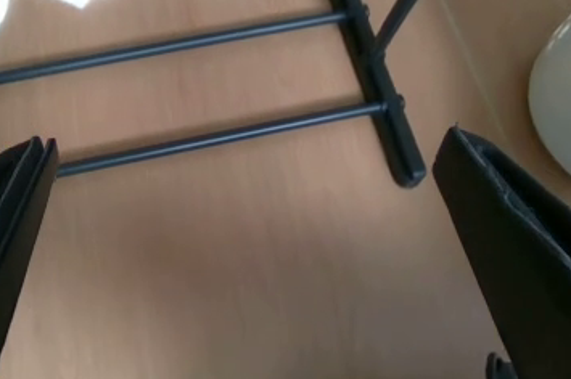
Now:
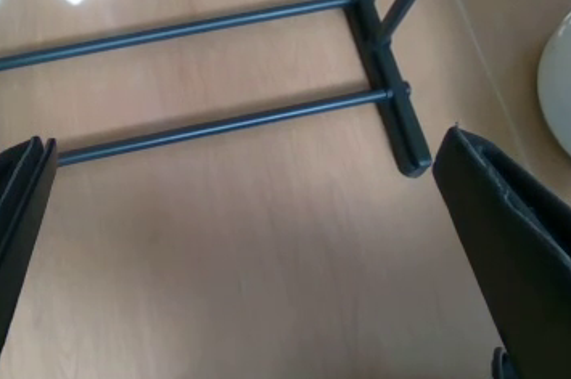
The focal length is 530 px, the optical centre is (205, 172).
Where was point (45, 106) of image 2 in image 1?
[47, 119]
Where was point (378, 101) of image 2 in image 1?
[373, 114]
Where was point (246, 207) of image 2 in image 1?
[244, 218]
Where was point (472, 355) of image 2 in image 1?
[465, 366]
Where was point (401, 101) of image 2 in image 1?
[395, 114]
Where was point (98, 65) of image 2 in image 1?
[99, 78]
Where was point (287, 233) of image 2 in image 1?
[284, 243]
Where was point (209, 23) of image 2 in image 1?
[208, 38]
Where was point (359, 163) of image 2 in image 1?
[355, 174]
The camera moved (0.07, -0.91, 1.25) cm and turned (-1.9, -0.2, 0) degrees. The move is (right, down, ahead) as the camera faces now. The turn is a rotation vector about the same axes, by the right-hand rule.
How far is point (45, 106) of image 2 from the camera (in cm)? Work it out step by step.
Same point in image 1: (47, 119)
Lens distortion: small
Corrected for the turn = (47, 119) rotated by (1.9, 0.2, 0) degrees = (48, 101)
Parallax in y = 101 − 106 = -5 px, too small to triangulate
Depth by eye ≈ 77.1 cm
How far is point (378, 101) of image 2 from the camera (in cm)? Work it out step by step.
Same point in image 1: (373, 114)
Lens distortion: small
Corrected for the turn = (373, 114) rotated by (1.9, 0.2, 0) degrees = (376, 96)
Parallax in y = 96 − 101 = -5 px, too small to triangulate
Depth by eye ≈ 77.3 cm
